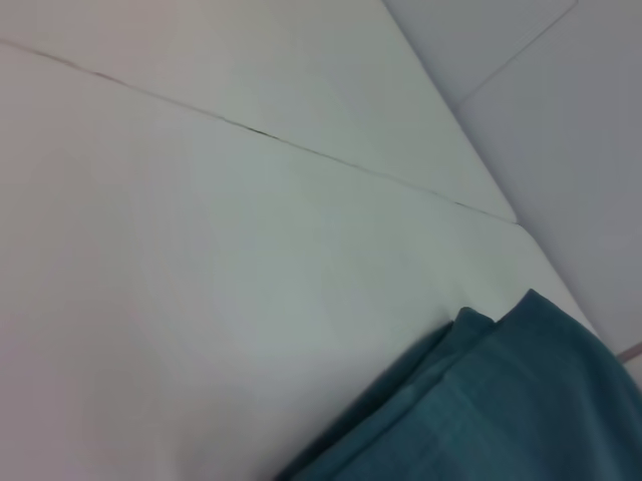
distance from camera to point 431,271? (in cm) I'd estimate 47 cm.
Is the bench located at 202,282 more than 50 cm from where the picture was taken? no
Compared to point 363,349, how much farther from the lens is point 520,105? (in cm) Depth difference is 46 cm.
